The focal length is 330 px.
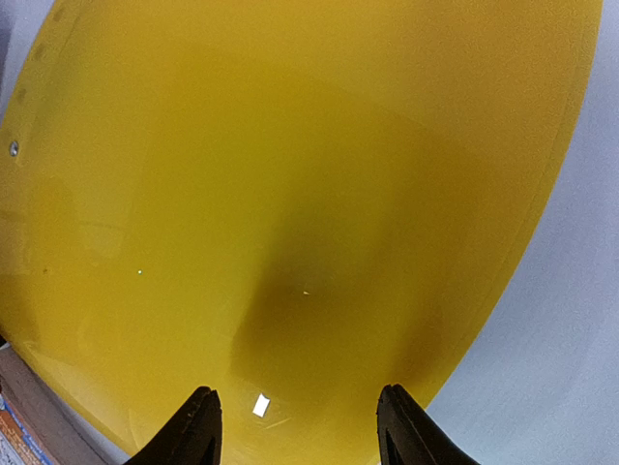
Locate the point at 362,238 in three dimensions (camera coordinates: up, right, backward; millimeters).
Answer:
(-2, 17, -94)

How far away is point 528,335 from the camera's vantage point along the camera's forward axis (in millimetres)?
90

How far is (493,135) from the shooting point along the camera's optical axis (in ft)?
0.277

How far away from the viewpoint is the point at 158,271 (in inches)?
4.36

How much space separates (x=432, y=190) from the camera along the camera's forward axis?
89 millimetres

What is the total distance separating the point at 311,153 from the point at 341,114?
0.015 m

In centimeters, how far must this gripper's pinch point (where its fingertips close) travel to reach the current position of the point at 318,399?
0.8

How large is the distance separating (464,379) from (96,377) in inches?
6.08

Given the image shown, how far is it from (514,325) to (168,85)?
0.145 meters

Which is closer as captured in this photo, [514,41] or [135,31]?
[514,41]

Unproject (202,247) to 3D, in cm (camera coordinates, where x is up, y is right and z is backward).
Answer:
(-0.5, -3.3, -10.6)

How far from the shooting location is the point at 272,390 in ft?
0.341

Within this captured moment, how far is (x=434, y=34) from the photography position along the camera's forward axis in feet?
0.286

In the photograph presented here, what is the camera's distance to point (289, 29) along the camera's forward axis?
9.5 cm

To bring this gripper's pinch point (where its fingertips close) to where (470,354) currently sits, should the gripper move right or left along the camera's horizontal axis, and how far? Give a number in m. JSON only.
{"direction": "right", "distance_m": 0.053}

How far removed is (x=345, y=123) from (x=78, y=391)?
0.571ft

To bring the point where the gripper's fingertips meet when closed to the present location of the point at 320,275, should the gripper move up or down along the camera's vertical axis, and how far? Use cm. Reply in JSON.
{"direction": "up", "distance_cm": 3.9}

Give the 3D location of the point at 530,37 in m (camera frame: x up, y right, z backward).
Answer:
(0.065, 0.076, -0.080)

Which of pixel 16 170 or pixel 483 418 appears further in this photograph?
pixel 16 170

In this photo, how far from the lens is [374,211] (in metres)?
0.093

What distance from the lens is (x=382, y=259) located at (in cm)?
9.3

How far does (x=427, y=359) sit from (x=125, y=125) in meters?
0.134

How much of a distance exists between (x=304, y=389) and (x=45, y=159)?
0.495ft

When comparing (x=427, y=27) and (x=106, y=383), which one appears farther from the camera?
(x=106, y=383)

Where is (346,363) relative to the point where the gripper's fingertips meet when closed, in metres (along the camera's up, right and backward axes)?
(0.011, 0.011, -0.004)
